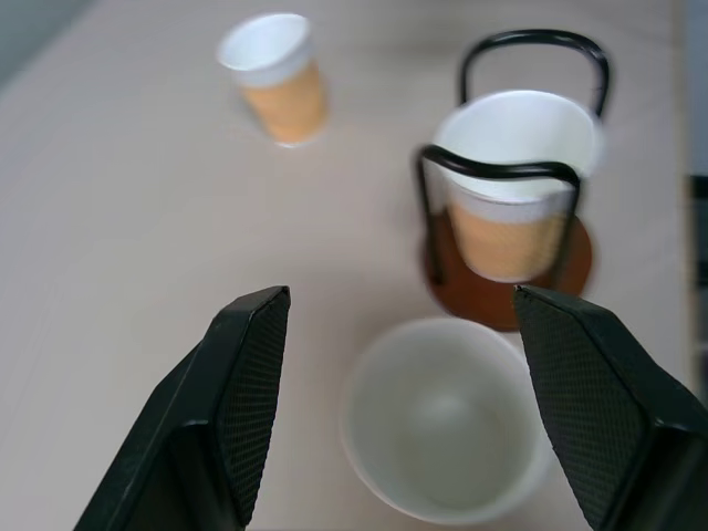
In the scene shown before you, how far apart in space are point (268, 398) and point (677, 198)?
30.0cm

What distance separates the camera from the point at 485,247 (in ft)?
0.775

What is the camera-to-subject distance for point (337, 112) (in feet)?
1.307

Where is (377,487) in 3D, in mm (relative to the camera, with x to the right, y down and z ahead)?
(9, 80, 158)

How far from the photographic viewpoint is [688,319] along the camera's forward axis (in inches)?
9.33

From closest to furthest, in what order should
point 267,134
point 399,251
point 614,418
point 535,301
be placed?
point 614,418
point 535,301
point 399,251
point 267,134

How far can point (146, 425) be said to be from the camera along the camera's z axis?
61 millimetres

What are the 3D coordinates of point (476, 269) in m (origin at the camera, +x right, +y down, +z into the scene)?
(0.075, 0.001, 0.268)

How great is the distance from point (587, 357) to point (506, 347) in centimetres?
11.1

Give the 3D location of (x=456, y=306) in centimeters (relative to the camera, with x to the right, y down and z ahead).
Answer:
(6.3, 2.4, 26.7)

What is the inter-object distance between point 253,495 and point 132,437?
26 mm

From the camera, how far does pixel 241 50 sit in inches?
13.86

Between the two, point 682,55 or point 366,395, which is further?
point 682,55

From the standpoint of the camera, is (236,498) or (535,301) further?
(535,301)

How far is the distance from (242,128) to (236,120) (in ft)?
0.056

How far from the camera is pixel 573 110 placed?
0.677ft

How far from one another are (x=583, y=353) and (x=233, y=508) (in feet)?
0.204

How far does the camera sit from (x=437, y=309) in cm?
27.7

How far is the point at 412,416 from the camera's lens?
0.778 feet

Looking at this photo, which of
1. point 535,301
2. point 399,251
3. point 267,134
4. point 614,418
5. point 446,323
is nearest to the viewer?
point 614,418

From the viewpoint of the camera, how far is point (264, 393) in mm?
80

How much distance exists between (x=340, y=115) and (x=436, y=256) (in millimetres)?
197
